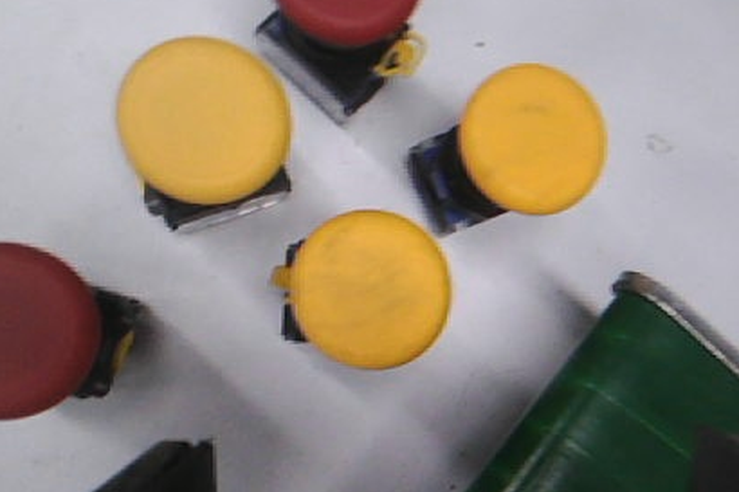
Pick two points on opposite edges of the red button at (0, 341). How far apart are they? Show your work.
Physical size ≈ 3.7 cm
Edges: (0, 244), (0, 419)
Size in pixels = 419 − 244 = 175 px
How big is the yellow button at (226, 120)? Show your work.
Physical size ≈ 3.7 cm
Edges: (118, 120), (291, 120)
Size in pixels = 291 − 118 = 173 px
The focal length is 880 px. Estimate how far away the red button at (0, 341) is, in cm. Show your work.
Depth = focal length × physical size / size in pixels = 880 × 3.7 / 175 = 18.6 cm
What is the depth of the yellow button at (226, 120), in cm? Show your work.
Depth = focal length × physical size / size in pixels = 880 × 3.7 / 173 = 18.8 cm
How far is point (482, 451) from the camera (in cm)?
28.6
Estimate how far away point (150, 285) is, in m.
0.27
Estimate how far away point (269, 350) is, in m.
0.27
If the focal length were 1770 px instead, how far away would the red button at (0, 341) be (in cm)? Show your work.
Depth = focal length × physical size / size in pixels = 1770 × 3.7 / 175 = 37.4 cm
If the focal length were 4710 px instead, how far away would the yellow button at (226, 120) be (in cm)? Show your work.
Depth = focal length × physical size / size in pixels = 4710 × 3.7 / 173 = 100.7 cm
